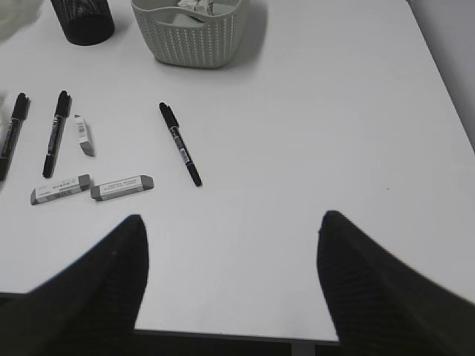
Approach-axis distance from fingertips to the black pen at (171,120), please. Measure in cm. Roughly is fine. Answer: 34
Approach-axis distance from fingertips to the eraser at (119,188), please. Measure in cm. Roughly is fine. Answer: 25
Can you confirm the eraser at (119,188) lies to the right of the end effector? Write 1 for yes and 0 for no. Answer: 0
hand lined up w/ the black pen at (171,120) to within 5 cm? Write 1 for yes and 0 for no. Answer: 0
